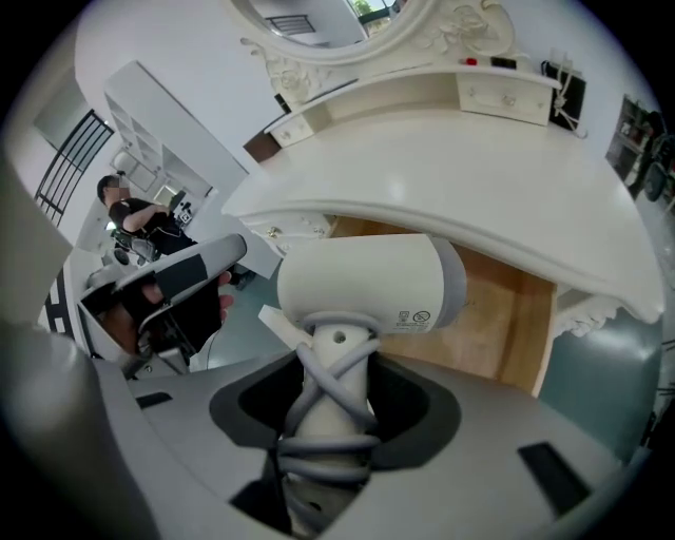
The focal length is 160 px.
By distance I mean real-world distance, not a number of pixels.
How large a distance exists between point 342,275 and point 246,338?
1.485 m

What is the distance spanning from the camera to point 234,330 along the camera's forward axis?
131.5 cm

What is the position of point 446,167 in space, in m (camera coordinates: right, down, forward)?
(0.122, -0.118, 0.135)

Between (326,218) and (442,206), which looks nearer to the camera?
(442,206)

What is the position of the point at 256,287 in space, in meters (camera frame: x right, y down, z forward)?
(-0.744, 0.121, 1.406)

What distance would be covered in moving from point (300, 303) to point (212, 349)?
1.972m

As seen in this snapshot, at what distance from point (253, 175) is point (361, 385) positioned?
0.656 m

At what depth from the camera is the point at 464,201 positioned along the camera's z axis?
113 millimetres

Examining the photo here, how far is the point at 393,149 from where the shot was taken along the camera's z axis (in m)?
0.187

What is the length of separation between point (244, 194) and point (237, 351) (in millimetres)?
1351

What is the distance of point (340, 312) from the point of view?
86 millimetres

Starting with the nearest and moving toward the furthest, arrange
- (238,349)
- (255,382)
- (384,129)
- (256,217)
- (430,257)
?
1. (255,382)
2. (430,257)
3. (384,129)
4. (256,217)
5. (238,349)

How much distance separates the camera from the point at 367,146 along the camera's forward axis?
22.1cm

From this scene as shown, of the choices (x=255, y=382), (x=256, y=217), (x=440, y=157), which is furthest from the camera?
(x=256, y=217)

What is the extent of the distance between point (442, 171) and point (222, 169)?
4.101 ft

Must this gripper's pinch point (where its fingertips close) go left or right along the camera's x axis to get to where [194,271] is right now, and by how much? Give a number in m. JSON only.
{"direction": "left", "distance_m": 0.091}

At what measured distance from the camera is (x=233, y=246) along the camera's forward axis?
0.118 m

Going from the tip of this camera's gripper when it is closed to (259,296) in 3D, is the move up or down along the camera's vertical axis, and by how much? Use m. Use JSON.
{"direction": "down", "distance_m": 0.146}

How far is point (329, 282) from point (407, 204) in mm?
114

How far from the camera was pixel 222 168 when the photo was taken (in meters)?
0.809

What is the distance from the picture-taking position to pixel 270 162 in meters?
0.448

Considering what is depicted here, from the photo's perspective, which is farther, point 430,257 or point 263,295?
point 263,295

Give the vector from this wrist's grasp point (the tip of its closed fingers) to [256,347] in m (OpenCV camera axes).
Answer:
(-0.628, 0.532, 1.032)

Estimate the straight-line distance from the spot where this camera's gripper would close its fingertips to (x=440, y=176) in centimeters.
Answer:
19.6

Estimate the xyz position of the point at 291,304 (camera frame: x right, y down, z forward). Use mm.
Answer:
(-27, 18, 94)

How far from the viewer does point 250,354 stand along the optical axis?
3.727ft
